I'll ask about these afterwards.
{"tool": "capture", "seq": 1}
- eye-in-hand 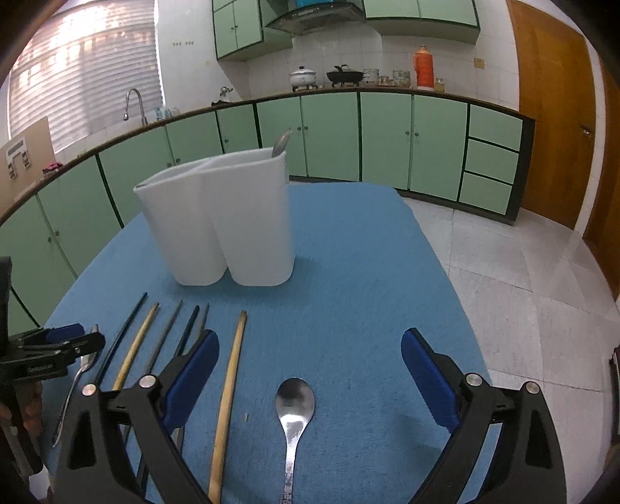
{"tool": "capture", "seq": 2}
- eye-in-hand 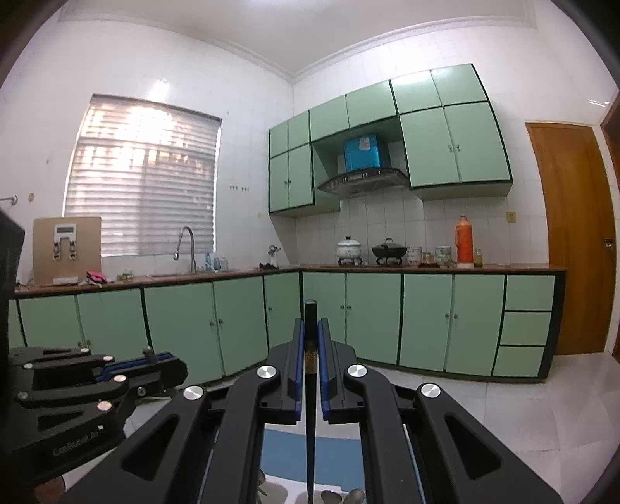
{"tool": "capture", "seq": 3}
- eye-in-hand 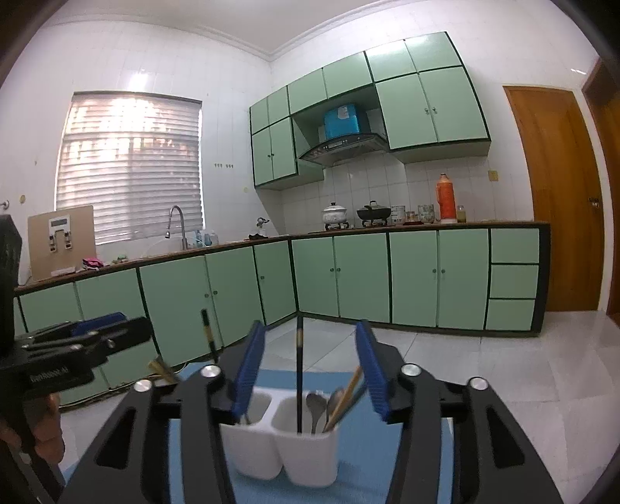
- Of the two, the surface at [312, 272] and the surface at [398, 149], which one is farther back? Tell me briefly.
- The surface at [312, 272].
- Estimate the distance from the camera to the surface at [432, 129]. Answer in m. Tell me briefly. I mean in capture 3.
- The camera is 1.333 m from the surface at [432, 129].
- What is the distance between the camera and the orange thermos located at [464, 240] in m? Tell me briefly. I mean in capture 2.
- The depth is 1.319 m.
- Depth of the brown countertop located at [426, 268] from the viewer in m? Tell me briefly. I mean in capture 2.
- That's 1.474 m.
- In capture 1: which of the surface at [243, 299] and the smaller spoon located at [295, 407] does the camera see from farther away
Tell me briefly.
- The surface at [243, 299], I'd say.
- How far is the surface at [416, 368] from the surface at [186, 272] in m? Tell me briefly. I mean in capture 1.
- It's about 0.231 m.
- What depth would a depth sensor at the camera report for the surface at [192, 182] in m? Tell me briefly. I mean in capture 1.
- About 0.170 m from the camera.
